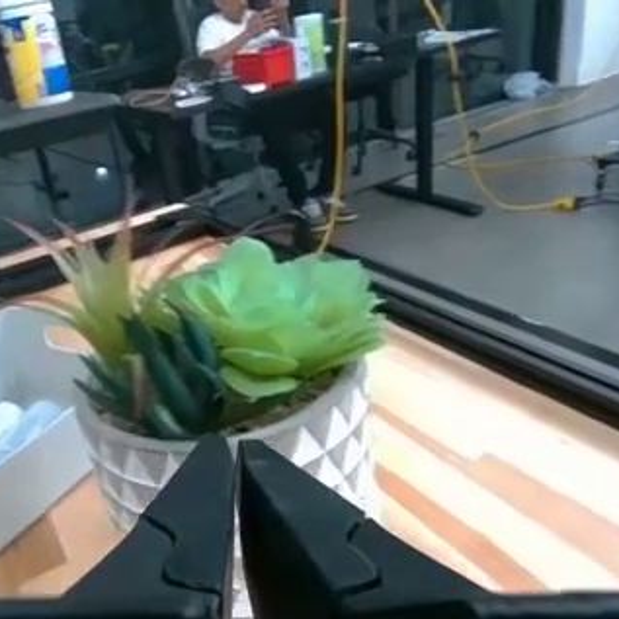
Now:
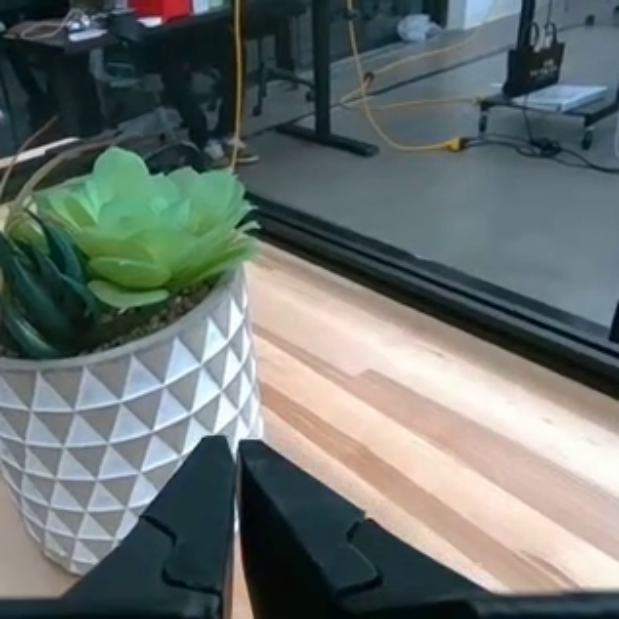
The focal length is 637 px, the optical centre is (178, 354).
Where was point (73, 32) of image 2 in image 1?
[179, 99]
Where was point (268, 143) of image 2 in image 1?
[367, 202]
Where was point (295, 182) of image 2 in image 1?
[395, 241]
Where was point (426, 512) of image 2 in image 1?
hidden
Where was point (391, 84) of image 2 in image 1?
[498, 142]
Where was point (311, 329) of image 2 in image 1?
[424, 407]
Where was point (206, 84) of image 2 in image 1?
[306, 145]
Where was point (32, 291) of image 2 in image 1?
[169, 378]
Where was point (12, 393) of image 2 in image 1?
[144, 471]
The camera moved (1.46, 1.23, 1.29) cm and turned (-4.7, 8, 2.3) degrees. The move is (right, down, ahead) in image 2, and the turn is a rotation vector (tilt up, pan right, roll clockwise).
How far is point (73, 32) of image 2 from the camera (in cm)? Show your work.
Match in image 1: (179, 99)
Lens distortion: small
Without the rotation = (179, 99) rotated by (4.7, -8, -2.3) degrees = (76, 35)
Parallax in x = 76 - 73 = 3 px, too small to triangulate
Depth ~ 273.0 cm
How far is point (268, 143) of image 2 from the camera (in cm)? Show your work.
Match in image 1: (367, 202)
Lens distortion: small
Without the rotation = (367, 202) rotated by (4.7, -8, -2.3) degrees = (270, 145)
Parallax in x = 270 - 268 = 2 px, too small to triangulate
Depth ~ 380.3 cm
